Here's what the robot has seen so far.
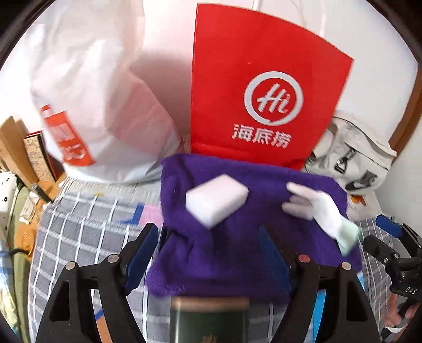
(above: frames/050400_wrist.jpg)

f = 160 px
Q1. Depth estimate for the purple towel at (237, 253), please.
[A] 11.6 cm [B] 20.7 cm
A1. B

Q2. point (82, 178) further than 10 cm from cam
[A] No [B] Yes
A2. B

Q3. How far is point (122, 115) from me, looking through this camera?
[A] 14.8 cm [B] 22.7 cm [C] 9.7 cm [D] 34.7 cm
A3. A

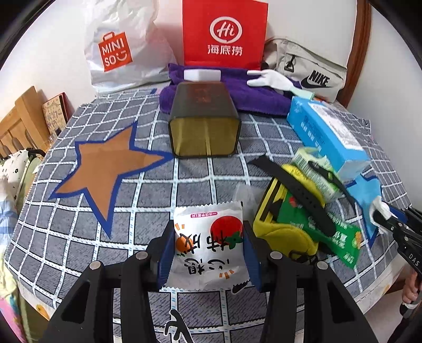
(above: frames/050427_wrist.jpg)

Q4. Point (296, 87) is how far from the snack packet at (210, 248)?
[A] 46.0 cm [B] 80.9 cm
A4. A

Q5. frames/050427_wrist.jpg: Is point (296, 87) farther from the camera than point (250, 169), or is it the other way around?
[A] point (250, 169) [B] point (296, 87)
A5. B

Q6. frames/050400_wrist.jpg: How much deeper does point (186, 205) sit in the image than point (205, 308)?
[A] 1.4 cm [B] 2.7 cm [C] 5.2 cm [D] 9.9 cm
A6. D

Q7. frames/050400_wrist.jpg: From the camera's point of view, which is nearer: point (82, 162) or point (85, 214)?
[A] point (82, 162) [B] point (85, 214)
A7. A

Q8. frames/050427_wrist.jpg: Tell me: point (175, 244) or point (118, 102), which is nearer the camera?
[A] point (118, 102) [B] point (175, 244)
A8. B

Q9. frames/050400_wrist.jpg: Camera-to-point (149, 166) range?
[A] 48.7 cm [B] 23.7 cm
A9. B

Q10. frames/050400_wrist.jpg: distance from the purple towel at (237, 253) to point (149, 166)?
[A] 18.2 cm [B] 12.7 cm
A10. A

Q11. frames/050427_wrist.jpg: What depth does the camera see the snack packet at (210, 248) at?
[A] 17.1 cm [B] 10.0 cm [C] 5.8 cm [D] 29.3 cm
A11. B

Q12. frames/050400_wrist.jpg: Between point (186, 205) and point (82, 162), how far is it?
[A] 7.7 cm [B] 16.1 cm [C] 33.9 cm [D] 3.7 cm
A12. B

